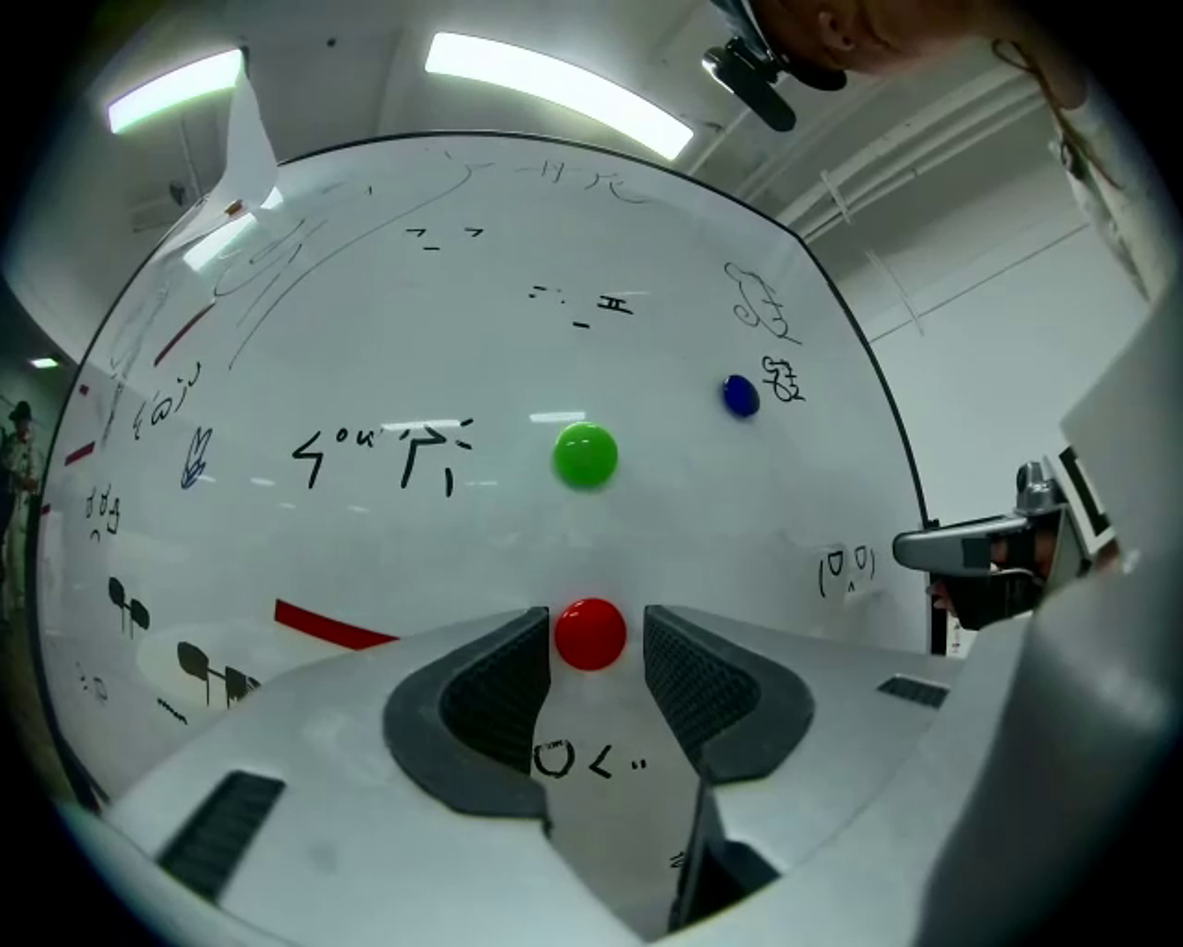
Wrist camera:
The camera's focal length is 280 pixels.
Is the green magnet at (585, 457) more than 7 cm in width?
no
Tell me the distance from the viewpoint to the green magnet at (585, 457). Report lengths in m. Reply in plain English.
Measured from the camera, the green magnet at (585, 457) is 0.124 m away.
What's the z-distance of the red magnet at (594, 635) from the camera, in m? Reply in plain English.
The range from the camera to the red magnet at (594, 635) is 0.107 m.
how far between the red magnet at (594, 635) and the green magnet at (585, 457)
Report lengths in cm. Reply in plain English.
The distance of the red magnet at (594, 635) from the green magnet at (585, 457) is about 7.7 cm.
